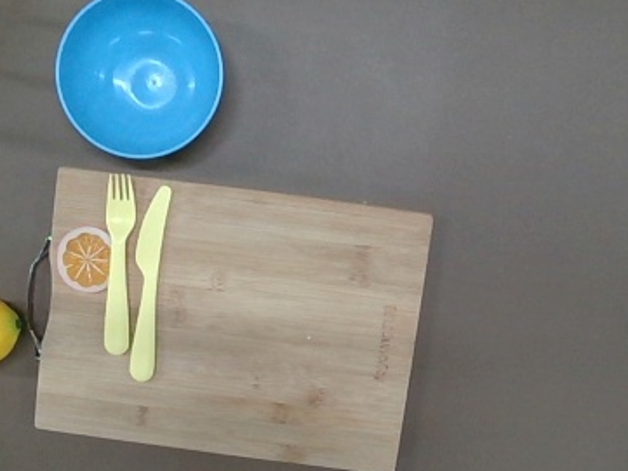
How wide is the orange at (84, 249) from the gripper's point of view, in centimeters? ~4.6 centimeters
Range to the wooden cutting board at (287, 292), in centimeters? ~58.8 centimeters
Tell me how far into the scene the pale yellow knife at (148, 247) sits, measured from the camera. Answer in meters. ~0.584 meters
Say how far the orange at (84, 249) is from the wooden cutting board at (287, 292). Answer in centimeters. ~18.2 centimeters
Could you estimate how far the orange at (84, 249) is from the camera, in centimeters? ~58.9 centimeters
